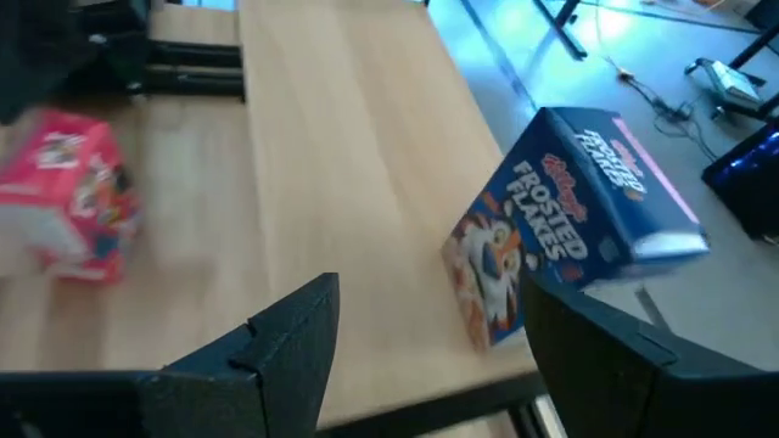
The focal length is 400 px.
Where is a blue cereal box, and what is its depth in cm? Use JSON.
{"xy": [579, 217], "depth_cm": 15.1}
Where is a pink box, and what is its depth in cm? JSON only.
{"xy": [68, 196], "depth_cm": 24.4}
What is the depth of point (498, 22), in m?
2.722
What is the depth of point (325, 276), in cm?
10.2
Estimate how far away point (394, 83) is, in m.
0.344
